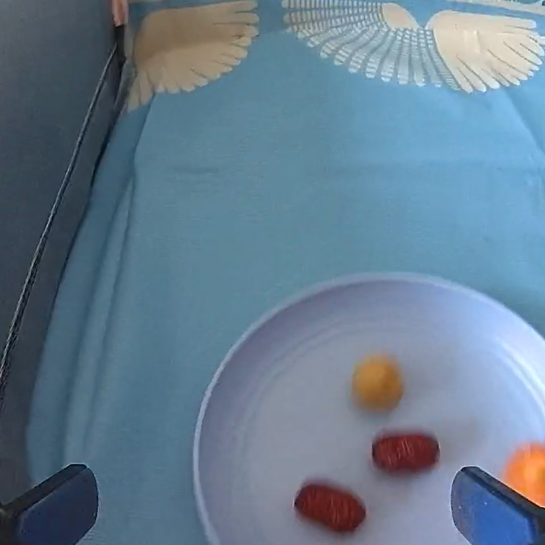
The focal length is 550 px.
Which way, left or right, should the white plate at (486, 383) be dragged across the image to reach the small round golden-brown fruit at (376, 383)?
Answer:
left
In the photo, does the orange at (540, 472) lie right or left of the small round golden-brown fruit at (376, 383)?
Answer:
right
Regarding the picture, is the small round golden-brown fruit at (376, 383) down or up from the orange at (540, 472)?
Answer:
up
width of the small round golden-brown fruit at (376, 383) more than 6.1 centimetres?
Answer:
no
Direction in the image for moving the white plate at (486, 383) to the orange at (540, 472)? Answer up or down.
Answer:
down
